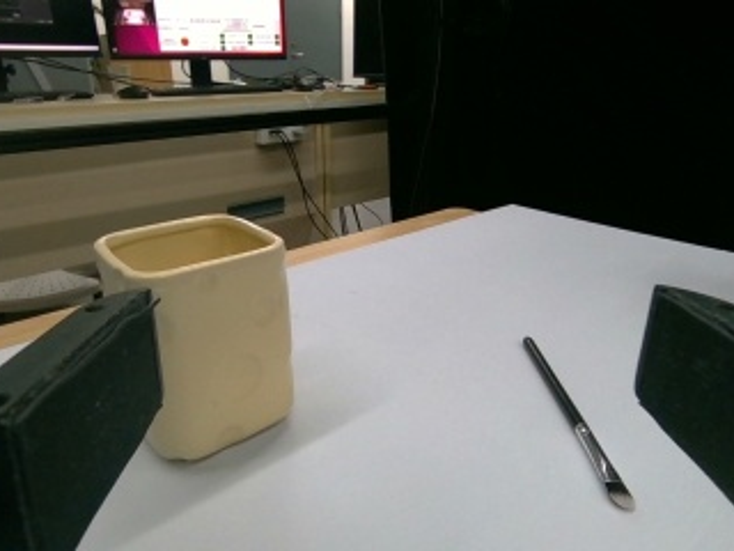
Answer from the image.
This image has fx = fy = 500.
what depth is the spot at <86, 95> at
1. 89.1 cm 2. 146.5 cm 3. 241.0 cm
2
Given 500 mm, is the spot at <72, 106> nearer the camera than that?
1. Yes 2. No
2
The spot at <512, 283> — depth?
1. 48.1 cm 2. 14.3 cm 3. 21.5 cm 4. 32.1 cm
1
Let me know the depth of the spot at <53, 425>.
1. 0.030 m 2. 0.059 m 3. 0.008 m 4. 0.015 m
2
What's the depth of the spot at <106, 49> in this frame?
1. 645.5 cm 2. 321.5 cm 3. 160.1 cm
3
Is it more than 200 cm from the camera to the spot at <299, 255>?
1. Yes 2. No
2
